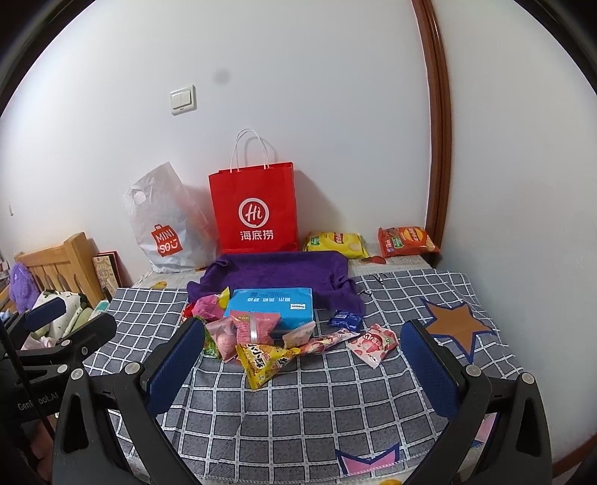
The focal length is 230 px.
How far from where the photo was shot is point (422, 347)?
0.268 ft

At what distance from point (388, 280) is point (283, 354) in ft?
1.151

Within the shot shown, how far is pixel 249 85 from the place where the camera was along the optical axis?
53.2 cm

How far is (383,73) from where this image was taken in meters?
0.517

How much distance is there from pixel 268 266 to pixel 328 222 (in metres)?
0.248

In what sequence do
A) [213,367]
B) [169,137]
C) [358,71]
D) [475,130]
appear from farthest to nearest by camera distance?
1. [169,137]
2. [358,71]
3. [475,130]
4. [213,367]

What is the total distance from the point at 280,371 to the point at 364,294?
262 mm

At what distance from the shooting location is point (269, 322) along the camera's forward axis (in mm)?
357

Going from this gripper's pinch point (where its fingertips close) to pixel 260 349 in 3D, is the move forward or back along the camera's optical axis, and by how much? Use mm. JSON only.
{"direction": "forward", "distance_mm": 176}

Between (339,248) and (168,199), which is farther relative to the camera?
(339,248)

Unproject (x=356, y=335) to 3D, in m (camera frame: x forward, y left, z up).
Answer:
(0.381, -0.093, -0.144)

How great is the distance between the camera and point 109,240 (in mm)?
740

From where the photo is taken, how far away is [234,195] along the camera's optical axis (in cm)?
59.1

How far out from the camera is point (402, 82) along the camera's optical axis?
527 mm

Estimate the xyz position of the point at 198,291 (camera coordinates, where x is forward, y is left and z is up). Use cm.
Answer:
(47.6, 23.6, -8.4)

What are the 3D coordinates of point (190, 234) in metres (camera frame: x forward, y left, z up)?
(0.600, 0.322, 0.054)

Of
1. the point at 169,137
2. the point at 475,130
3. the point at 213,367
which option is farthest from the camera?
the point at 169,137

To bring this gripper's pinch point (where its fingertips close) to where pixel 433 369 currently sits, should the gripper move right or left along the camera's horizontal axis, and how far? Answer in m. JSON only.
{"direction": "right", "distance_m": 0.050}

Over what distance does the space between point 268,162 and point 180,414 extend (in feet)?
2.165

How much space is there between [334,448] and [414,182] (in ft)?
2.489

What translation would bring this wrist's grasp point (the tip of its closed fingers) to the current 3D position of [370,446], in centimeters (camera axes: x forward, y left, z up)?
(7.5, -8.3, -20.6)

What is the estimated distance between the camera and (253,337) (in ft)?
1.078

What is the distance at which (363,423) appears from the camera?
9.35 inches

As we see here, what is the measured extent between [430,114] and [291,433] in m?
0.884

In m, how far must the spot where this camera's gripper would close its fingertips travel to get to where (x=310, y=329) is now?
0.220

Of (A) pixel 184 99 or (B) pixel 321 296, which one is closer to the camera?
(B) pixel 321 296

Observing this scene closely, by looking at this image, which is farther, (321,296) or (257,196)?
(257,196)
